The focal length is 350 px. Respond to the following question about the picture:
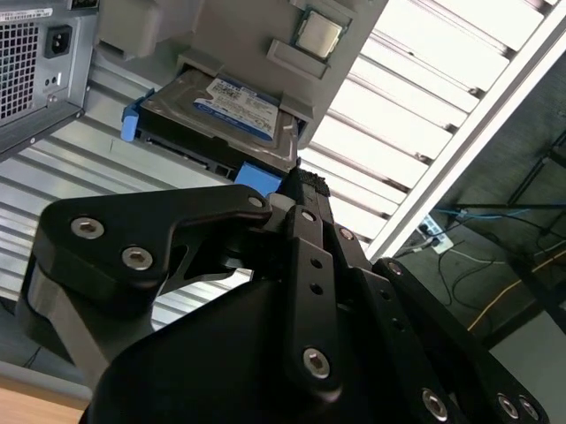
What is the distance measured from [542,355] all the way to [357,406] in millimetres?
1906

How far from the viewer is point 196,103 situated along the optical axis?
0.238 metres

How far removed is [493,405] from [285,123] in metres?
0.246

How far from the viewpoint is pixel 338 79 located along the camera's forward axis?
329 mm

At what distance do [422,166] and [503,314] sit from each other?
1641mm

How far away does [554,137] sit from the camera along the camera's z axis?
1.193m

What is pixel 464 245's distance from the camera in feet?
4.710

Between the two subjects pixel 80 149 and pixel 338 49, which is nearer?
pixel 338 49

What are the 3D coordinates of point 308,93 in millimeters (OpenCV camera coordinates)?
(26, -113, 336)

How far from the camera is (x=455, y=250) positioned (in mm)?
1455

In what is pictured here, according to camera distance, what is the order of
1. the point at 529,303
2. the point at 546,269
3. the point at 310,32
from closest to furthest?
the point at 310,32 → the point at 546,269 → the point at 529,303

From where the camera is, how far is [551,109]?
1146mm

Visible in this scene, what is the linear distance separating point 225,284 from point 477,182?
1.163 meters

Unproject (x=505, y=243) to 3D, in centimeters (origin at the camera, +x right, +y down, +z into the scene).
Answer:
(90.1, 13.3, 139.8)

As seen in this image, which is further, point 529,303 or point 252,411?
point 529,303

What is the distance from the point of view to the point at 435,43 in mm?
318

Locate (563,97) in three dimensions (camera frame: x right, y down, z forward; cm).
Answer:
(91.5, -36.6, 112.4)

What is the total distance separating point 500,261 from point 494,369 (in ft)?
5.365

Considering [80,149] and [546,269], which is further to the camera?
[546,269]

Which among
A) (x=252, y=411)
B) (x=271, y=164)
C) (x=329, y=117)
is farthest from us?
(x=329, y=117)

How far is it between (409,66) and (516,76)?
102mm

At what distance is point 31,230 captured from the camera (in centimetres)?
45.5

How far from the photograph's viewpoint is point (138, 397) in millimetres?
52
